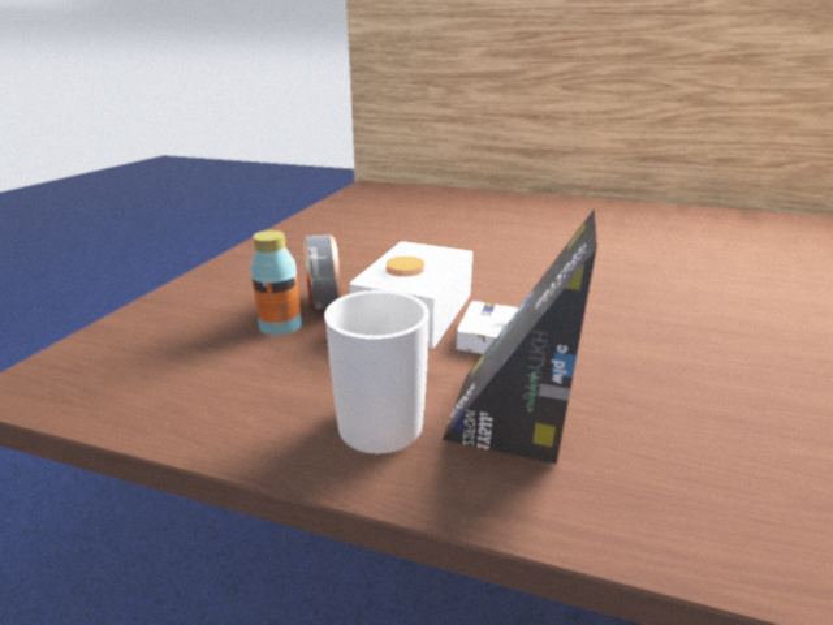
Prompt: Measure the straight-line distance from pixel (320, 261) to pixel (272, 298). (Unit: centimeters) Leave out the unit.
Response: 6.6

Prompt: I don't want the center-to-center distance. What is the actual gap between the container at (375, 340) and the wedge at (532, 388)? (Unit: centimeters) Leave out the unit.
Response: 1.8

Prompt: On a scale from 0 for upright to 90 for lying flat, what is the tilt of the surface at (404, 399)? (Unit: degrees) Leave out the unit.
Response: 2

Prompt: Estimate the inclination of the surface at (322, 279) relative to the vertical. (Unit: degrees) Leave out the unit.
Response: 12

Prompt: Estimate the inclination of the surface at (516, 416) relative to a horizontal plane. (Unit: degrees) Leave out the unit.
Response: 90

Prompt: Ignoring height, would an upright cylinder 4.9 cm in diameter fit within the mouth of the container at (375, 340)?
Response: yes

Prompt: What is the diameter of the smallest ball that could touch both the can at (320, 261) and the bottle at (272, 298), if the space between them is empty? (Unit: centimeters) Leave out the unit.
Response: 1.1

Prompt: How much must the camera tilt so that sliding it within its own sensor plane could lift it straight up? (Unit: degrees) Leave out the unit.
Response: 27

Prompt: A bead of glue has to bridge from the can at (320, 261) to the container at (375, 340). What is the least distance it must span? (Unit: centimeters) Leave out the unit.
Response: 15.1

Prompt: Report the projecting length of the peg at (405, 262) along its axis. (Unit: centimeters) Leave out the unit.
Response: 0.9

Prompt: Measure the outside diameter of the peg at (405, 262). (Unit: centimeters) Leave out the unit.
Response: 4.5

